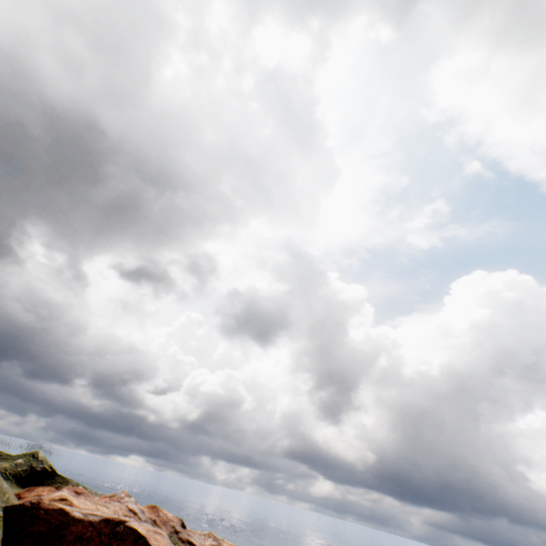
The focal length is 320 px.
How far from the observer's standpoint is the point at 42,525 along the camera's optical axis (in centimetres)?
2289

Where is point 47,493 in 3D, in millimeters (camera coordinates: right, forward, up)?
(-21117, 27511, -20615)

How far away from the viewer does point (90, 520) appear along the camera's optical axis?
2431cm

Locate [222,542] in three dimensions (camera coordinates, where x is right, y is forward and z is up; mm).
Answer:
(-7422, 42875, -38680)

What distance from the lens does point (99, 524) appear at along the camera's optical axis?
24258 millimetres

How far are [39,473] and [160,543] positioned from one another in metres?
21.3

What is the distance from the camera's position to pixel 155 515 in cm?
3679

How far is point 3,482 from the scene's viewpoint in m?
26.6

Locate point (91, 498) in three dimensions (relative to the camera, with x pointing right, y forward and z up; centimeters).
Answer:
(-1910, 3110, -2372)

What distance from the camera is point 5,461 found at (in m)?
39.7

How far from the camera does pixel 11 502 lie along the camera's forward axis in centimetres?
2431

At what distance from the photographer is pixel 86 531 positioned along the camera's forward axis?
2359 cm

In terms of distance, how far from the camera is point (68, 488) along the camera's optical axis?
31253 mm
